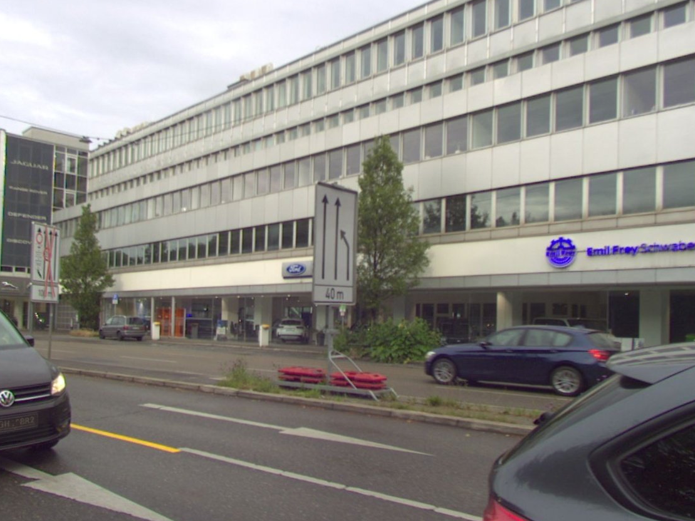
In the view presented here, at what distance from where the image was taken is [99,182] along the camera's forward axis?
62388 millimetres

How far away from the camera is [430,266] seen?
96.6 ft

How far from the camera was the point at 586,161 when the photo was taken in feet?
83.1

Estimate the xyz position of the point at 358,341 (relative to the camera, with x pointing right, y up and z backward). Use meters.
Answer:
(0.48, -3.73, -29.64)

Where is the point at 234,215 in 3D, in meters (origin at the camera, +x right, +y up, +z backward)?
(-7.32, 2.83, -39.91)

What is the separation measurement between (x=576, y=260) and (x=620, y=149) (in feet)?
13.6

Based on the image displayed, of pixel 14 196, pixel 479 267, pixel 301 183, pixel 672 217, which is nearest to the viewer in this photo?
pixel 672 217

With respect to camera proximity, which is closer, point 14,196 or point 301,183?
point 301,183

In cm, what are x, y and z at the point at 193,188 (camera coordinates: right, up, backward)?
(-1106, 505, -4403)

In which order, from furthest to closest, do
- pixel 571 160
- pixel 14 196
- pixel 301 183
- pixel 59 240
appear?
pixel 14 196
pixel 301 183
pixel 571 160
pixel 59 240

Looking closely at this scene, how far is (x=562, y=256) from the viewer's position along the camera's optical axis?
25.5 metres

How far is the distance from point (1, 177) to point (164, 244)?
2147 cm

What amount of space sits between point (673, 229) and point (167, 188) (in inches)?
1326

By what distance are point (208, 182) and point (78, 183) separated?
92.6 feet

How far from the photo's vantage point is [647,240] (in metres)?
23.6

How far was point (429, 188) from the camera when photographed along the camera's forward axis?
2997cm

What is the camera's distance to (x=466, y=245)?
2838cm

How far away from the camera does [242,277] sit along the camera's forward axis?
3889cm

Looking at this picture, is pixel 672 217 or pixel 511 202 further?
pixel 511 202

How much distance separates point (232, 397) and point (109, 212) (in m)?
46.6

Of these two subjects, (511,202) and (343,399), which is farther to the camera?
(511,202)

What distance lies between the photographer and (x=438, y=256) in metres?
29.3

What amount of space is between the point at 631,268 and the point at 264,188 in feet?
83.0
